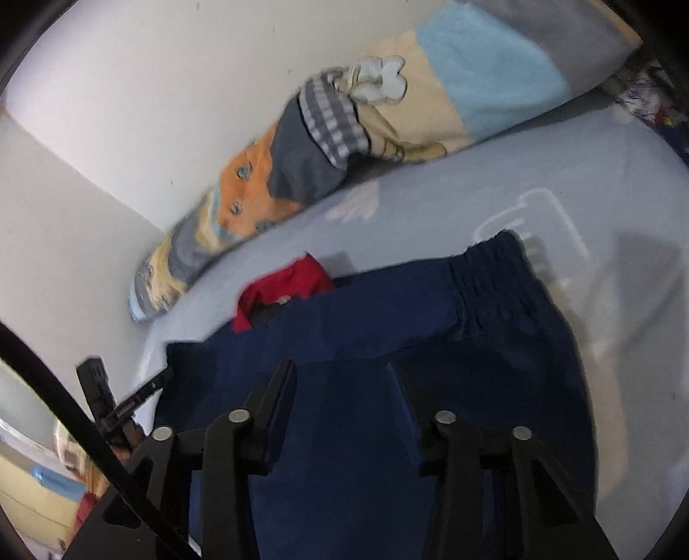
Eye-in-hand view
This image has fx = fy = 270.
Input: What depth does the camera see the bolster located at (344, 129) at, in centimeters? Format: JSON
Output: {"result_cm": 25.4}
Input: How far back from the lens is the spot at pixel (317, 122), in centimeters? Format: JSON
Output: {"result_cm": 26.1}
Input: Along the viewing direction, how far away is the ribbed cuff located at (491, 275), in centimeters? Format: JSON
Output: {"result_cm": 16.0}
